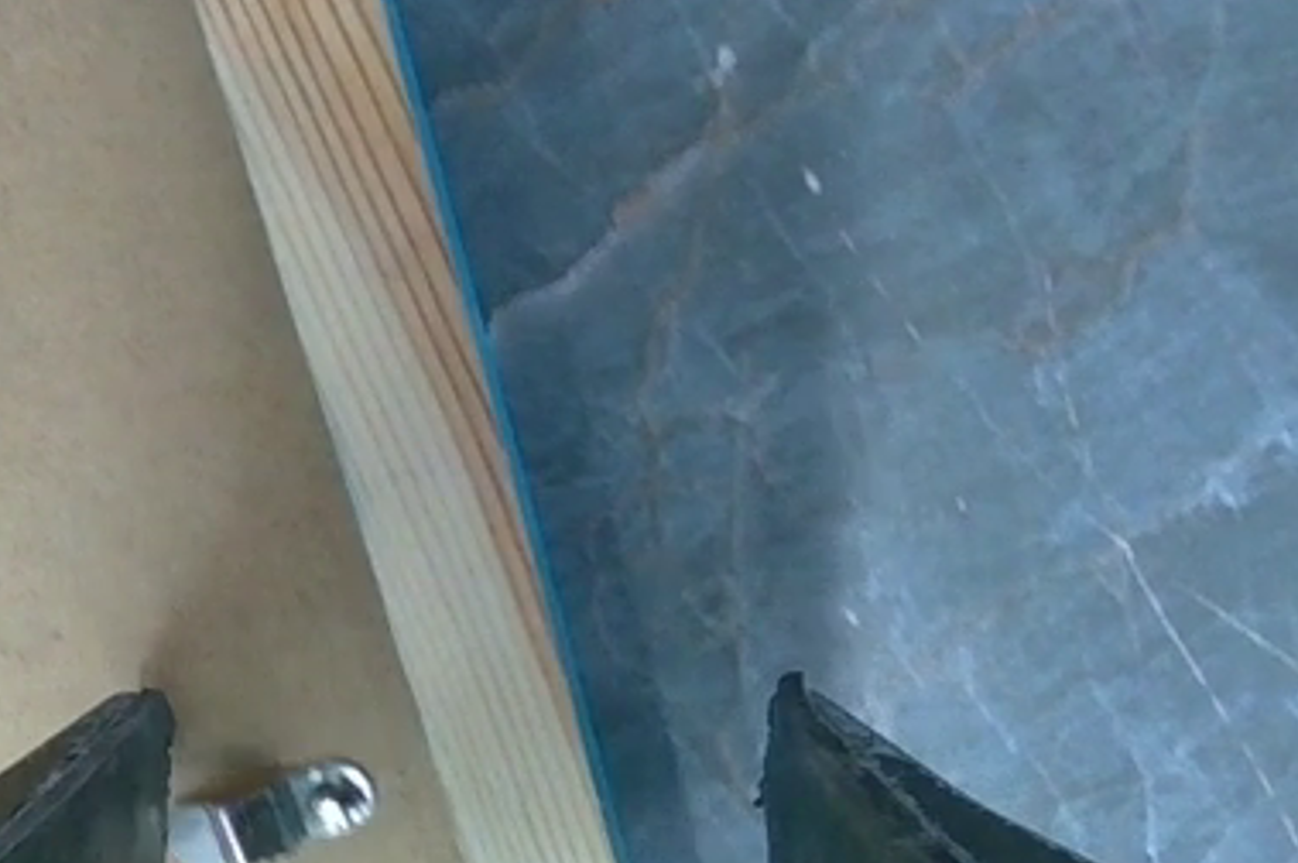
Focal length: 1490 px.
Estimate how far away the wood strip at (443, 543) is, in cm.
15.5
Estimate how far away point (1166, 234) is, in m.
0.147
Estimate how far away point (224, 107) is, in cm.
13.8
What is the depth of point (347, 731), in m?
0.157
